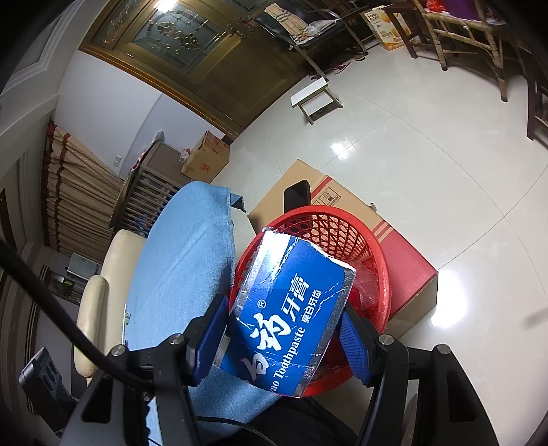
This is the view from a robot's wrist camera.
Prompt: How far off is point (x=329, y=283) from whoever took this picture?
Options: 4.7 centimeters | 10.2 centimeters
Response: 10.2 centimeters

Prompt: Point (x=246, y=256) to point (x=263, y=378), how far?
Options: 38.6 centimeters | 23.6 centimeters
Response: 23.6 centimeters

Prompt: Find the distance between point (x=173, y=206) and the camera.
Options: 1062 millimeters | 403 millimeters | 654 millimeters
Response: 654 millimeters

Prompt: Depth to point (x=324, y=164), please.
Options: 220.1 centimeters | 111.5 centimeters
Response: 111.5 centimeters

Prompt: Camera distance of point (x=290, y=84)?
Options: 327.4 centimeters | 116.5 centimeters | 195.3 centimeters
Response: 195.3 centimeters

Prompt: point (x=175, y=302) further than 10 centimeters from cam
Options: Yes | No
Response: Yes

